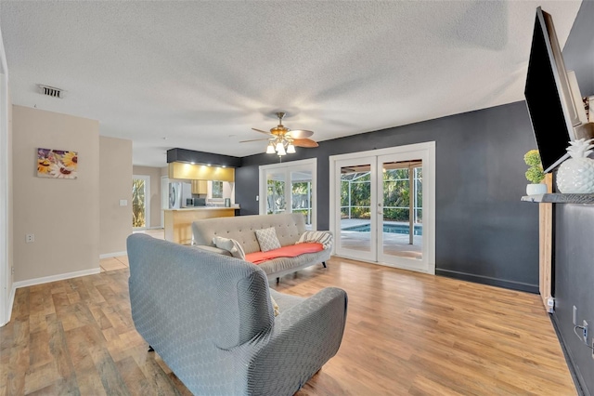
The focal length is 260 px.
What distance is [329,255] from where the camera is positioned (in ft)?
13.9

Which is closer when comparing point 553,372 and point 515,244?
point 553,372

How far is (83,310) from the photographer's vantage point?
2.68 m

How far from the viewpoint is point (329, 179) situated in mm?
5367

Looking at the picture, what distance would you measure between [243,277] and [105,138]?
538 cm

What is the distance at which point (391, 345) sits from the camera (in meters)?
2.06

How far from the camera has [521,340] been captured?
213 cm

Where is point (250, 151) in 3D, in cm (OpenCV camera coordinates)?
(-120, -120, 657)

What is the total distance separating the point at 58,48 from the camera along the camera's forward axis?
6.97 ft

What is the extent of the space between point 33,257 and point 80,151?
159 cm

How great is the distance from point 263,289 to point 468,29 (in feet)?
7.59

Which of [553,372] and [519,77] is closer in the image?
[553,372]

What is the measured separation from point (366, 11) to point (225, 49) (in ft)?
3.73

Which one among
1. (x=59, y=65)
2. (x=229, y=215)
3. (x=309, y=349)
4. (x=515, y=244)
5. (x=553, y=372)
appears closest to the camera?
(x=309, y=349)

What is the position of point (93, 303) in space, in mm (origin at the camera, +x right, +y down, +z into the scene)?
(-2281, 1180, 2865)

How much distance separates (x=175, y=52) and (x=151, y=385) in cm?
248

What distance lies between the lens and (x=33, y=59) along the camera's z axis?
229 centimetres

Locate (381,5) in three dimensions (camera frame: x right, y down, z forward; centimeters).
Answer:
(55, -125, 166)

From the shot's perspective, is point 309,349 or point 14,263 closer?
point 309,349

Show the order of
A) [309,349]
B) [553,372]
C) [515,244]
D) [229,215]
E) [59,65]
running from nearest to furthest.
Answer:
[309,349] → [553,372] → [59,65] → [515,244] → [229,215]

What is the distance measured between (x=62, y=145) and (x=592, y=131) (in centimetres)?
539

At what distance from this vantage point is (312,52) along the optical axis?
7.15 feet

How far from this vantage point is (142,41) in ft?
6.64
